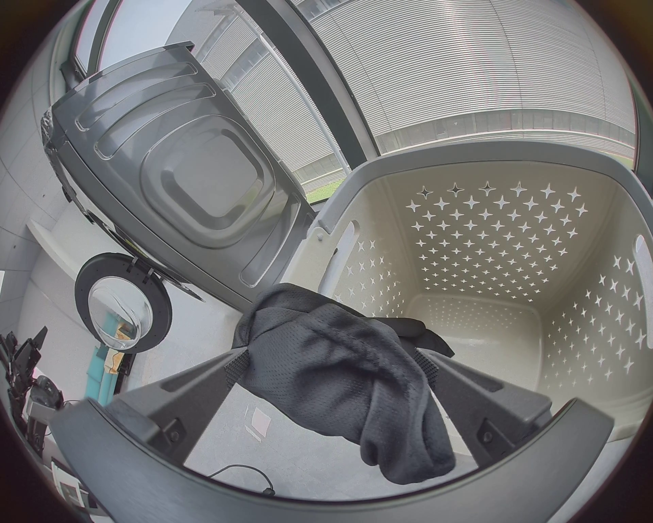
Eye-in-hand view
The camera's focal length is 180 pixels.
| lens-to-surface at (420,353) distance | 89 mm |
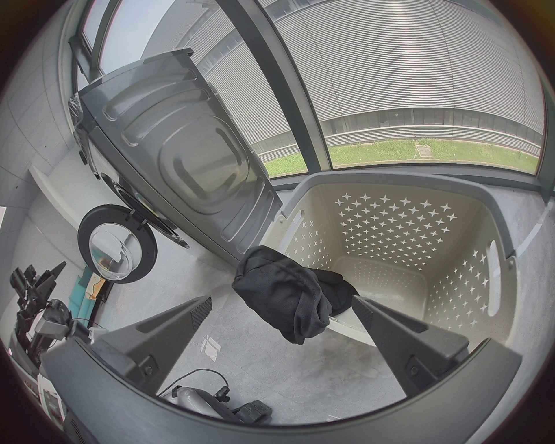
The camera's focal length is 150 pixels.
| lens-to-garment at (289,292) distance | 169 mm |
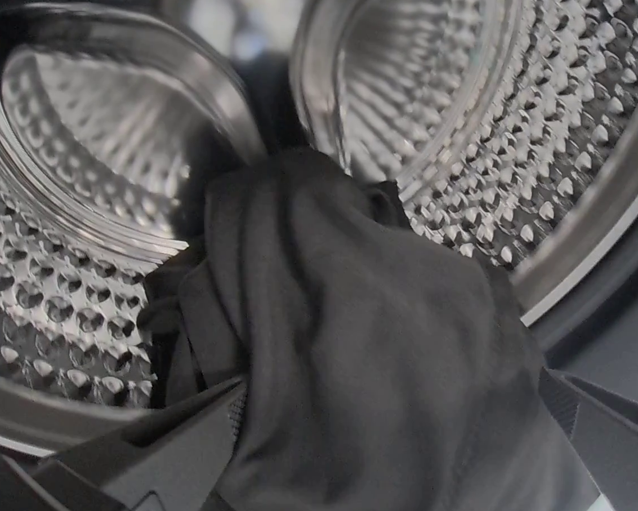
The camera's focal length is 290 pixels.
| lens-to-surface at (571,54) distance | 139 mm |
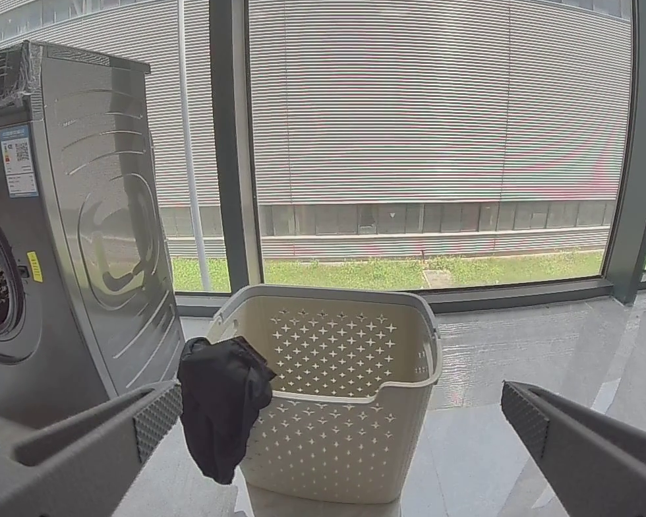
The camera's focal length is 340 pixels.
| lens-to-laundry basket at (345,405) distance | 476 mm |
